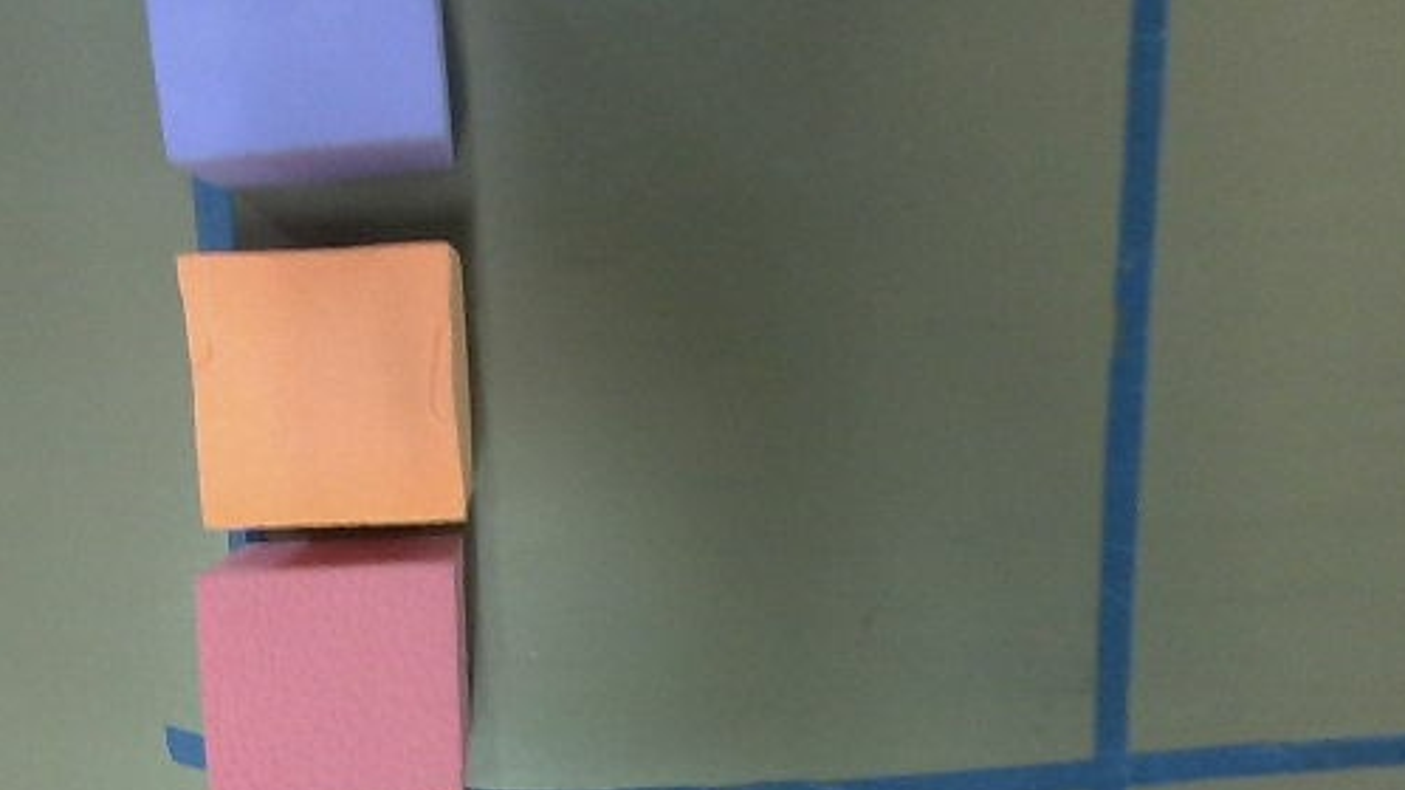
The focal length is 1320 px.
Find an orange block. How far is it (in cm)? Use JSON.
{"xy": [331, 382], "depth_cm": 29.8}
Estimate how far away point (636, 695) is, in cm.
36.9
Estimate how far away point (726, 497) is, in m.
0.358
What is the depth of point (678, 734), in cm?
37.3
